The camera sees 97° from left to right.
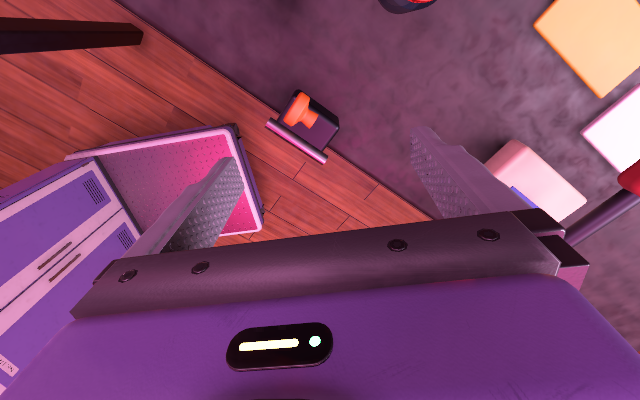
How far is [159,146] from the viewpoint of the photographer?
118.4 centimetres

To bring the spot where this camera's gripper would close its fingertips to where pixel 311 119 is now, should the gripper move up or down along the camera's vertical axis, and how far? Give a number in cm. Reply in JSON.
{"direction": "up", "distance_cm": 8.7}

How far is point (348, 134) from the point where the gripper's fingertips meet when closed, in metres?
0.344

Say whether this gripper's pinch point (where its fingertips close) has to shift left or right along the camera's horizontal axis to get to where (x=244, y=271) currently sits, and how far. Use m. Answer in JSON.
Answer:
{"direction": "left", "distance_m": 0.020}

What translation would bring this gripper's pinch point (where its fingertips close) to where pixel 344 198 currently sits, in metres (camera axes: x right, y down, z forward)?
(0.128, 0.018, 1.319)

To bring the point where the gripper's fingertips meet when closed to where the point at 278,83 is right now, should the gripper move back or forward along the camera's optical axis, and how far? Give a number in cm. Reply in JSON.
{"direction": "forward", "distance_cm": 28.8}

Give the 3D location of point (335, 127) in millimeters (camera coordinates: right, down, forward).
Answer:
(24, -113, 447)

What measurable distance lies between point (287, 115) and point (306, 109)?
2.9 cm

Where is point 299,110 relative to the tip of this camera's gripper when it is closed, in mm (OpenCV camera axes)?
(-29, -94, 198)

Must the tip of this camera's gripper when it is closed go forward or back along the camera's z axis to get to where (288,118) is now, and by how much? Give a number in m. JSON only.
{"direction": "forward", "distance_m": 0.206}

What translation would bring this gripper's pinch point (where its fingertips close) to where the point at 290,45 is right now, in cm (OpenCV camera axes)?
(-4.7, -21.4, 25.9)

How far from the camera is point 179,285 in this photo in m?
0.070

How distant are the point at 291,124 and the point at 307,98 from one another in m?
0.041

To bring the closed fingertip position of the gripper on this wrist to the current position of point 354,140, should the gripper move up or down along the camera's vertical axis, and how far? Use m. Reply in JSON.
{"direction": "up", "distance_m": 0.082}

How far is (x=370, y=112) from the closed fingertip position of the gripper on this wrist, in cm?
34.3

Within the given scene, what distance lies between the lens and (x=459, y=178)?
0.111 metres

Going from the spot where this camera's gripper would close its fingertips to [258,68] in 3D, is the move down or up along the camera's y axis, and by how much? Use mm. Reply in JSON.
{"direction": "up", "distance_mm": 187}

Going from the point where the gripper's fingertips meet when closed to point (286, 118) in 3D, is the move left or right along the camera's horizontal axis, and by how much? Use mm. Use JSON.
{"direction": "left", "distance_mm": 47}

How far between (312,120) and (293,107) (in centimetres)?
3.4

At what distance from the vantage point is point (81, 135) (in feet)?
4.491
